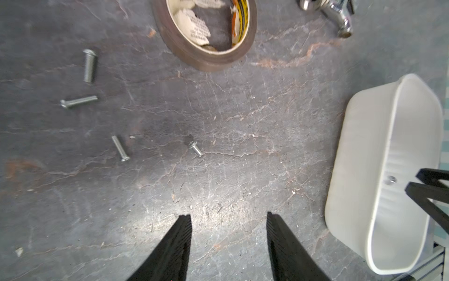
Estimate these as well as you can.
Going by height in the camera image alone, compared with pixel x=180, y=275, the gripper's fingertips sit higher.
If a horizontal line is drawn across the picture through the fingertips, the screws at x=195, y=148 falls above it.
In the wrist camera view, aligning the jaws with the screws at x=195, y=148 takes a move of 3.1 cm left and 0.7 cm up.
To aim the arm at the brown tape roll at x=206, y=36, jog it 1.9 cm left and 10.0 cm up.
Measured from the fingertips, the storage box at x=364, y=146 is 22.5 cm away.
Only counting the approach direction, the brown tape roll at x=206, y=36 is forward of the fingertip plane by 11.7 cm.
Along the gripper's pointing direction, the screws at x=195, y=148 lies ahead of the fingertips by 7.3 cm.
